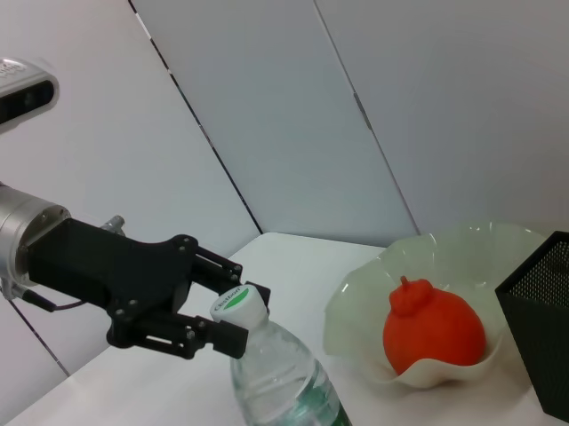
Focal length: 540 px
### which one is more distant the orange near column 436, row 329 or the surface at column 225, row 205
the surface at column 225, row 205

### Depth check: is the surface at column 142, row 389 in front of the surface at column 491, row 359 from the camera's point of view? (yes/no)
no

### For this image, determine the depth of the surface at column 519, row 300.
about 328 mm

### Estimate how far from the lens the surface at column 529, row 232 is.
about 484 mm

